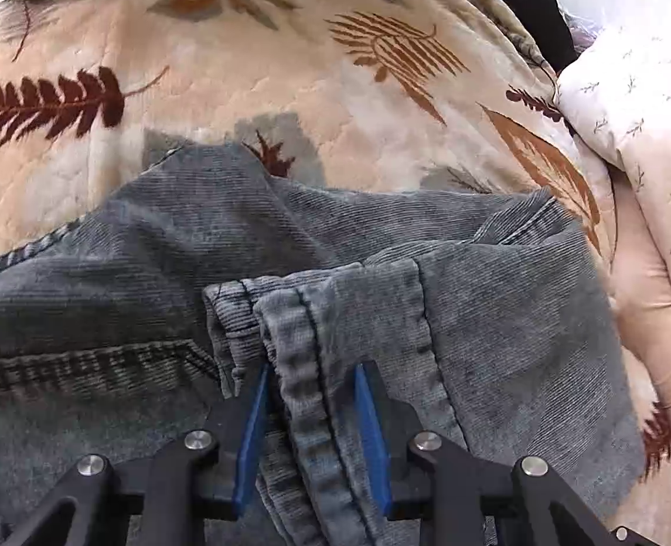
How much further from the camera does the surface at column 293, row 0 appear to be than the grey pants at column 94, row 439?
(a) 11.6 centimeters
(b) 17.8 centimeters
b
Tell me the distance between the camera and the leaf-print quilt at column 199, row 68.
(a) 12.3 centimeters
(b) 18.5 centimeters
b
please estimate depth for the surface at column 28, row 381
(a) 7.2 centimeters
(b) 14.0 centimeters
a
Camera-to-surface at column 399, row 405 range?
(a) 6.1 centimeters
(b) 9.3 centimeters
b
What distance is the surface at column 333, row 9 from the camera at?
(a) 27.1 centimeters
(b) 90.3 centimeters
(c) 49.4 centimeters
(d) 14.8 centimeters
a
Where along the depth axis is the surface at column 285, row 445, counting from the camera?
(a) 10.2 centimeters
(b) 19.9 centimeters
a
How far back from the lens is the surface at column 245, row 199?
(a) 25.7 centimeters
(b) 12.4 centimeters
b
